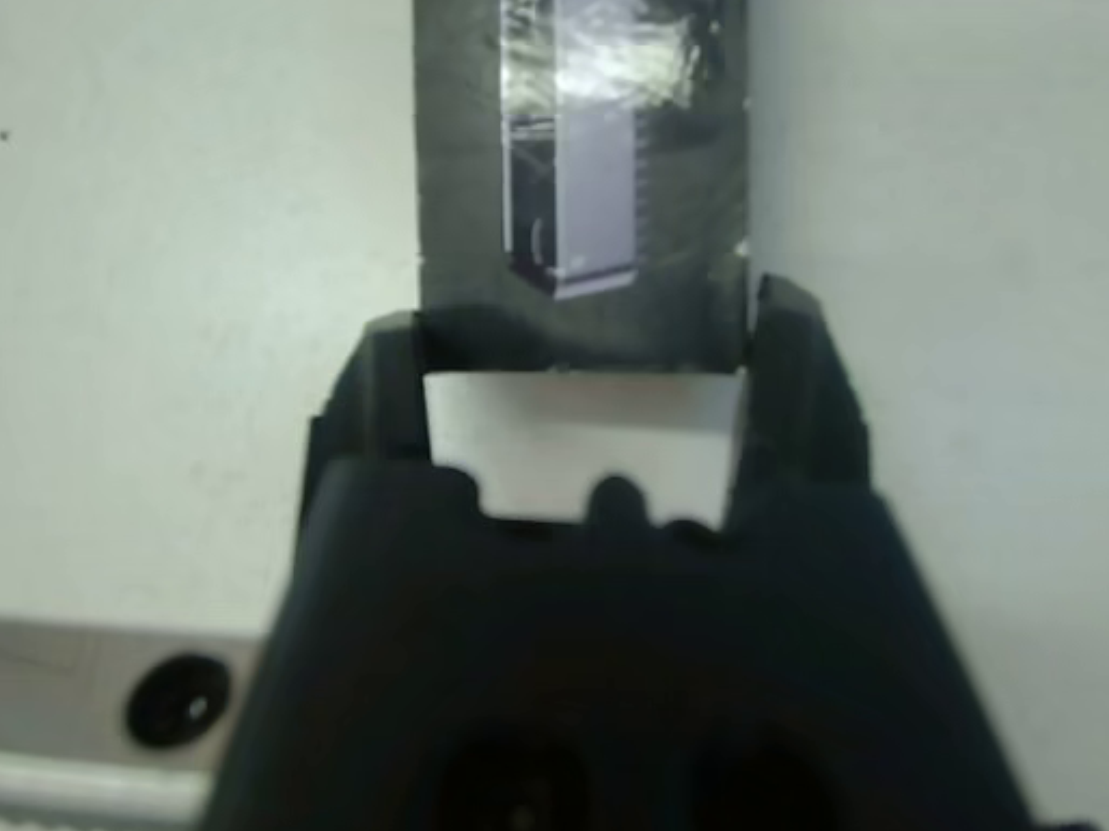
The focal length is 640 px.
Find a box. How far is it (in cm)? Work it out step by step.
Pixel: (583, 5)
Edges: (417, 104), (745, 104)
Span in pixels = 745 - 417 = 328 px
True span ~ 5.7 cm
Distance = focal length * true span / span in pixels = 640 * 5.7 / 328 = 11.1 cm
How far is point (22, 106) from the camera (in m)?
0.184
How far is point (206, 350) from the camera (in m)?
0.167
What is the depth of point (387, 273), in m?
0.167
